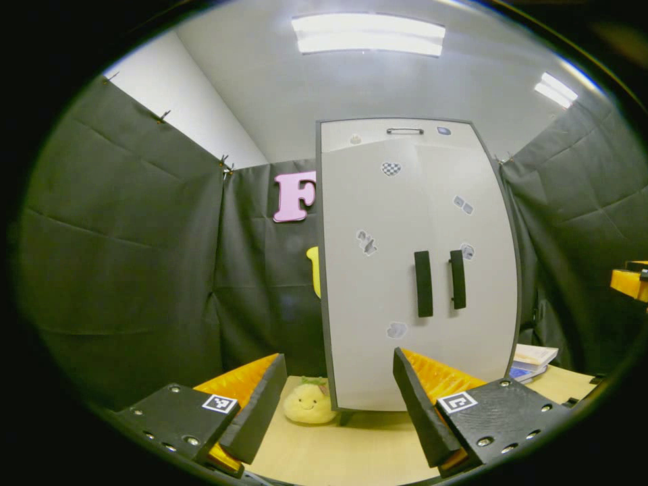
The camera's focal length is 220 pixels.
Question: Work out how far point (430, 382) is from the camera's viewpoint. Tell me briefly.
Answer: The camera is separated from point (430, 382) by 81 millimeters.

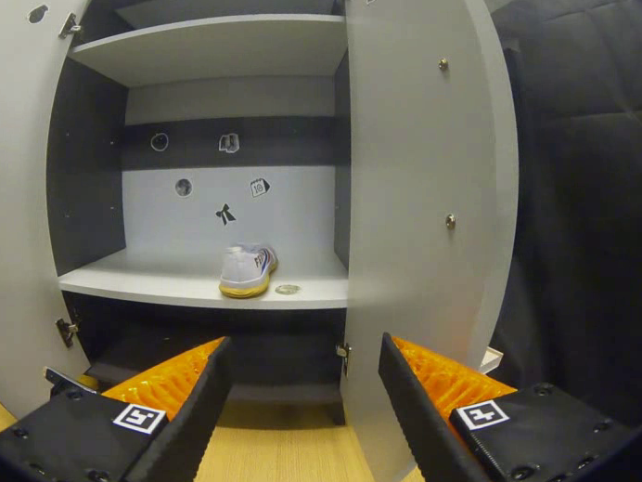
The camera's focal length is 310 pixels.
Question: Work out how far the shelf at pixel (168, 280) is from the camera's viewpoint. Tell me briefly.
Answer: The camera is separated from the shelf at pixel (168, 280) by 430 millimeters.

